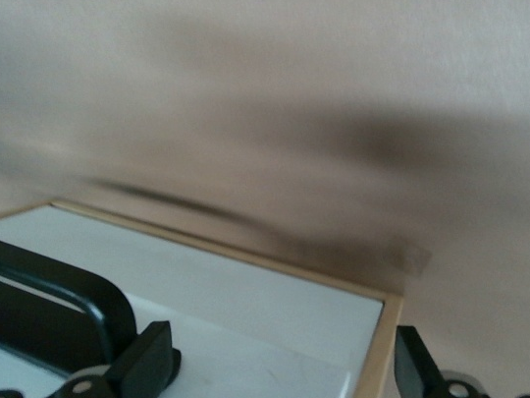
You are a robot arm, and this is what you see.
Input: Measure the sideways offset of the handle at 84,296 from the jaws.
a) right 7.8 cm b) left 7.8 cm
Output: b)
